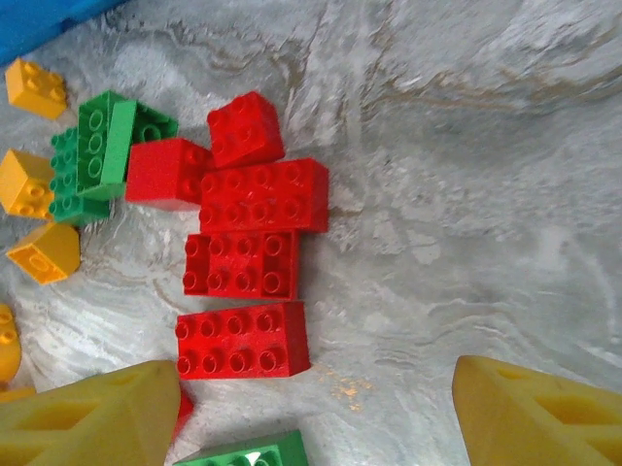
1. If x-coordinates increased from the right edge toward the left edge, would the red lego located at (251, 342) have a lower x-coordinate than the green lego brick located at (137, 123)?
Yes.
2. In a mirrored copy of this image, which would be further right, the red lego located at (251, 342) or the green lego brick located at (137, 123)?
The green lego brick.
